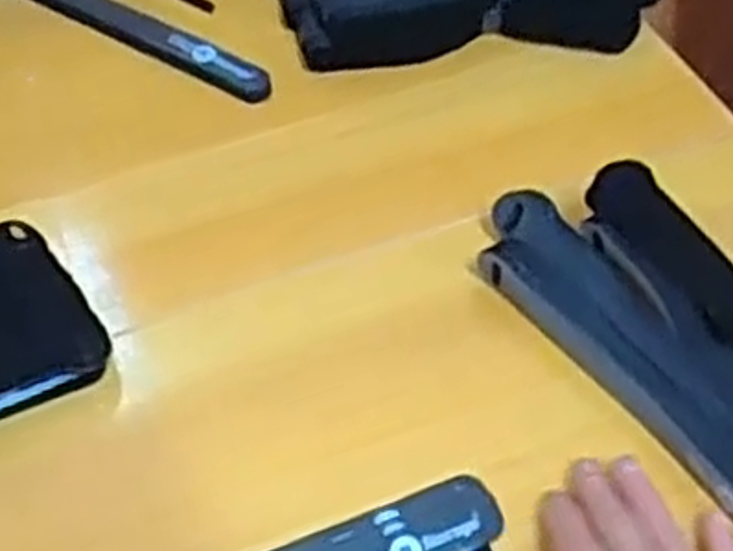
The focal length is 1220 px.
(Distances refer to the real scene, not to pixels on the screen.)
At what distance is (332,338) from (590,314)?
118mm

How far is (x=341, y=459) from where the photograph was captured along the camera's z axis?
0.52 metres

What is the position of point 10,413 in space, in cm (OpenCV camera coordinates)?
(-15.4, 6.0, 53.5)

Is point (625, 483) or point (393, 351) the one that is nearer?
point (625, 483)

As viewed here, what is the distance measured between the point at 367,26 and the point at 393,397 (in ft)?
0.78

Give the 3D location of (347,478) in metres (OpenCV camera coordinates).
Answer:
(-0.008, 0.085, 0.520)

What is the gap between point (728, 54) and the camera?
3.277 feet

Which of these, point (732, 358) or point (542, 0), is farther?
point (542, 0)

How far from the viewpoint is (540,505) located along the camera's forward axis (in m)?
0.51

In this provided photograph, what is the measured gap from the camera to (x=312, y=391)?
542 mm

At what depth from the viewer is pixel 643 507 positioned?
1.611 feet

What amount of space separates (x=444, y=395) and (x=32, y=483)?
180 millimetres

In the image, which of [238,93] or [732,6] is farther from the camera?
[732,6]

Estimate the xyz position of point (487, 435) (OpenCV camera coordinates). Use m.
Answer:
(0.053, 0.071, 0.541)

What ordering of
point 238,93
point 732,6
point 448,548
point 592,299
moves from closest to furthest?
1. point 448,548
2. point 592,299
3. point 238,93
4. point 732,6

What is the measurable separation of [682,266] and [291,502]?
20.6cm

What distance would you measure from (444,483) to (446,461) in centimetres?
1.5

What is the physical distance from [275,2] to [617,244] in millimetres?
269

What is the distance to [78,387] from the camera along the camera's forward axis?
543mm

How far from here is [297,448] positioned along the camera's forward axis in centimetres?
52.5

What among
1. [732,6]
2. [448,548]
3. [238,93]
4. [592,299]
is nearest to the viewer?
[448,548]

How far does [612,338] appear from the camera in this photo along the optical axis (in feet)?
1.79

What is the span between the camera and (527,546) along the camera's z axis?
0.50m
